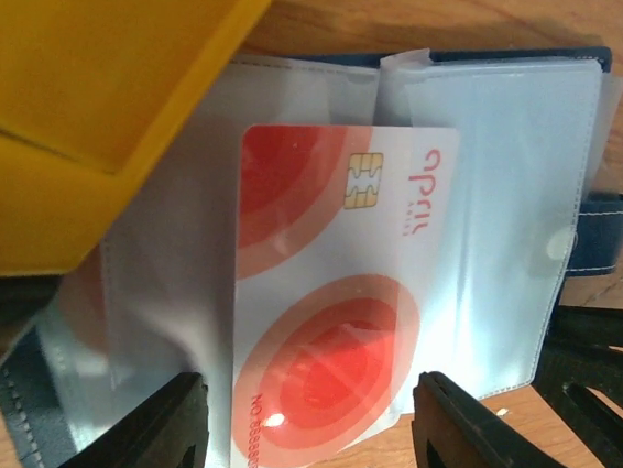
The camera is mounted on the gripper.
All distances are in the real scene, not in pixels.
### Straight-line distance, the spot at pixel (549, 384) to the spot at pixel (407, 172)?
A string stretched from the spot at pixel (549, 384) to the spot at pixel (407, 172) would measure 0.091m.

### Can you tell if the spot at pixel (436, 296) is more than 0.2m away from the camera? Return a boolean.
false

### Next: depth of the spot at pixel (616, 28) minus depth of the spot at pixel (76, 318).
Measured from the camera, the spot at pixel (616, 28) sits behind the spot at pixel (76, 318) by 0.034m.

